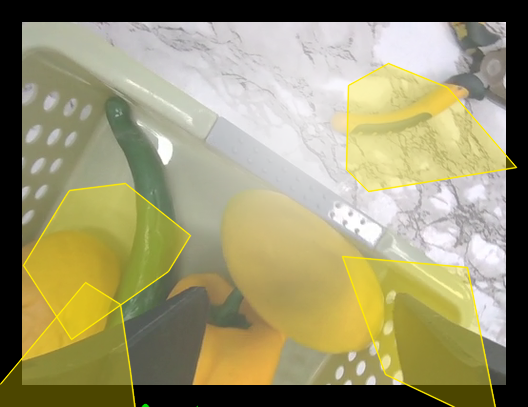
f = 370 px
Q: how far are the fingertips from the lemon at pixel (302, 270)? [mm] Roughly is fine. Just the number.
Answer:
14
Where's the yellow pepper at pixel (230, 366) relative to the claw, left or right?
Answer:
left
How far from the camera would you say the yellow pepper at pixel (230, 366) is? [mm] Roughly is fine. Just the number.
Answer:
172
